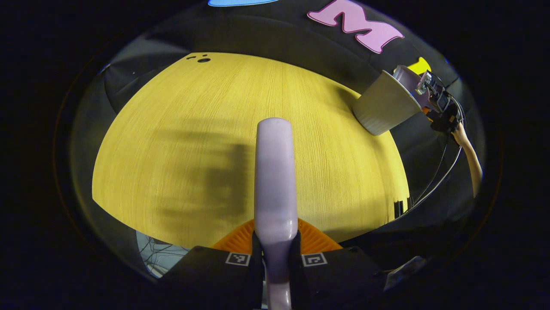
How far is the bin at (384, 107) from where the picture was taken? 11.4 in
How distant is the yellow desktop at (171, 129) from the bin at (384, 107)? 21.2 in
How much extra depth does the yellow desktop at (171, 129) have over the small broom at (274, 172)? 3.0 in
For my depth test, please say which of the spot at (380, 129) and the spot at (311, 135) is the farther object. the spot at (380, 129)
